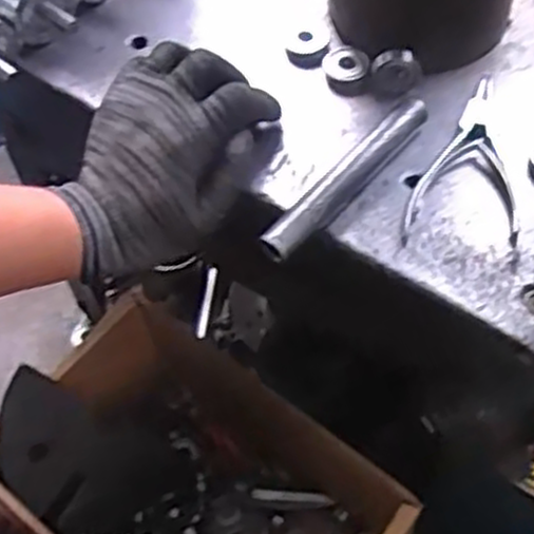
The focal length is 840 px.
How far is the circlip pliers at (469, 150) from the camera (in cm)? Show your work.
Edge pixels: (488, 79), (403, 245)
Real span across the line of sight: about 11.8 cm
Span in the image = sqrt((488 - 403)^2 + (245 - 79)^2) = 186 px
Distance from the camera = focal length * real span / span in the image = 840 * 11.8 / 186 = 53.3 cm
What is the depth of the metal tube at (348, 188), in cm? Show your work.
Edge pixels: (268, 255), (425, 104)
Real span across the line of sight: about 13.1 cm
Span in the image = sqrt((425 - 268)^2 + (255 - 104)^2) = 218 px
Distance from the camera = focal length * real span / span in the image = 840 * 13.1 / 218 = 50.5 cm
